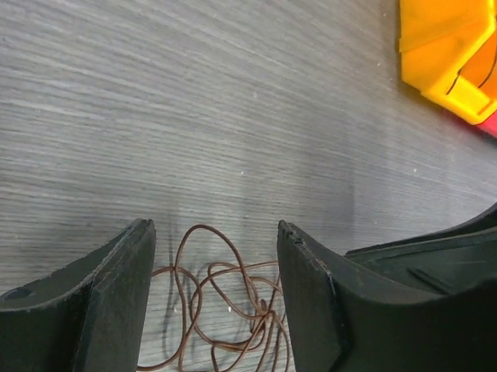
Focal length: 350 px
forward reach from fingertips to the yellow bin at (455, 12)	224 mm
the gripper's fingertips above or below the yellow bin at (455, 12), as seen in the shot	below
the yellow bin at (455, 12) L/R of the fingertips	right
